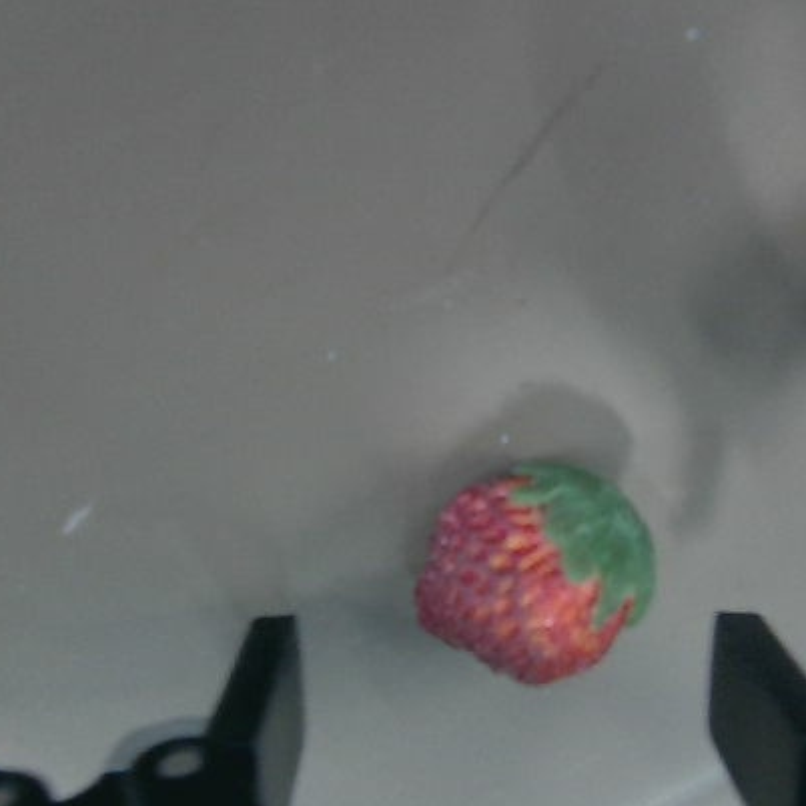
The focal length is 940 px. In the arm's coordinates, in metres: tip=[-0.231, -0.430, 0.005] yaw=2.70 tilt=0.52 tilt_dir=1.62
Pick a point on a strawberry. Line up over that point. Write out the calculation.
Strawberry: at (542, 566)
Where the gripper would land: (492, 612)
Gap right in the image: about 0.000 m
Gap up in the image: about 0.033 m
Image right, in the arm's axes = (cos(yaw), sin(yaw)) = (cos(2.70), sin(2.70)) = (-0.904, 0.427)
Image up, in the arm's axes = (-sin(yaw), cos(yaw)) = (-0.427, -0.904)
Move = gap right * image right + gap up * image up = 0.000 * (-0.904, 0.427) + 0.033 * (-0.427, -0.904) = (-0.014, -0.030) m
Goal = tip + move = (-0.231, -0.430) + (-0.014, -0.030) = (-0.245, -0.460) m
Length of the move = sqrt((-0.014)^2 + (-0.030)^2) = 0.033 m
Lined up already (within 0.02 m)? 0.033 >= 0.02, so no
